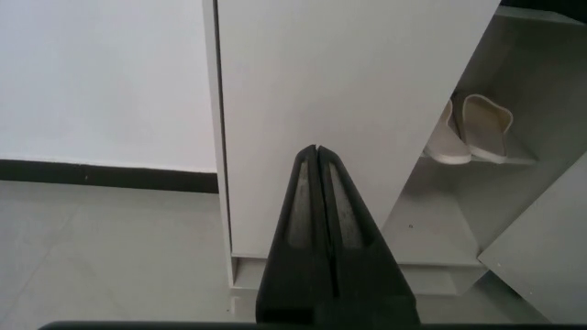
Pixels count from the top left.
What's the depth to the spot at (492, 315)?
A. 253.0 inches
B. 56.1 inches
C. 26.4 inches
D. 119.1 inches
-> C
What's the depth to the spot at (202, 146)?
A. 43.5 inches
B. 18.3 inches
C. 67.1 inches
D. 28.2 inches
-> D
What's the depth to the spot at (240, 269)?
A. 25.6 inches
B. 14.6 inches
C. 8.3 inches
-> A
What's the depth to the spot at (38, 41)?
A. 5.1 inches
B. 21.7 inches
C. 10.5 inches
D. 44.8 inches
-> B
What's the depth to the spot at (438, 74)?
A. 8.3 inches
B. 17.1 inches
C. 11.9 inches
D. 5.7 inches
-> C
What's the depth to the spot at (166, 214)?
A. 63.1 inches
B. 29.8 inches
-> B
